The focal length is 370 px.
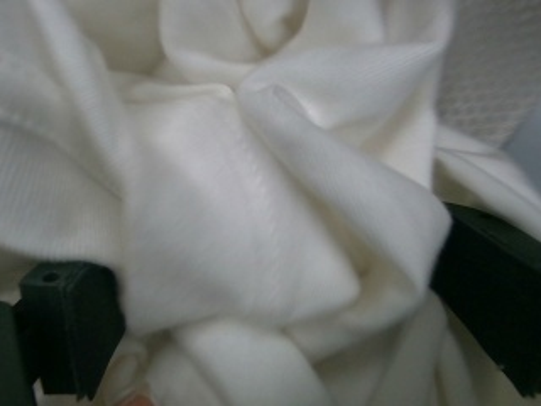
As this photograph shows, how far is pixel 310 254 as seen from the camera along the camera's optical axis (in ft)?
0.253

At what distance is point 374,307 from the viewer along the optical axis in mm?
79

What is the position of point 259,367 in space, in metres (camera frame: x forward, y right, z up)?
(0.079, -0.002, -0.035)

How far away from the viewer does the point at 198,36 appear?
0.309ft

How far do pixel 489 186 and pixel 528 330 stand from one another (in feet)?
0.115

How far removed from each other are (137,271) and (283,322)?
0.106ft

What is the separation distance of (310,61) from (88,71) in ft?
0.159

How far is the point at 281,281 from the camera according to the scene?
0.076 metres

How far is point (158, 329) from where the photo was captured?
7.9 cm

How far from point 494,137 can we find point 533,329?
0.236 feet

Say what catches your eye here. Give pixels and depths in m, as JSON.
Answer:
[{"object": "white garment", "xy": [230, 210], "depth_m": 0.076}]

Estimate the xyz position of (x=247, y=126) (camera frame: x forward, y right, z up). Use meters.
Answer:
(0.081, -0.005, 0.017)

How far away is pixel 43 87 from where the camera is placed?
6.9 centimetres

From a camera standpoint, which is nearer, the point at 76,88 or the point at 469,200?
the point at 76,88

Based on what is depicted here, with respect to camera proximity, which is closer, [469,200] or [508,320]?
[508,320]

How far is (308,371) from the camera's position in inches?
3.19

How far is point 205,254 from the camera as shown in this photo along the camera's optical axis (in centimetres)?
7.3
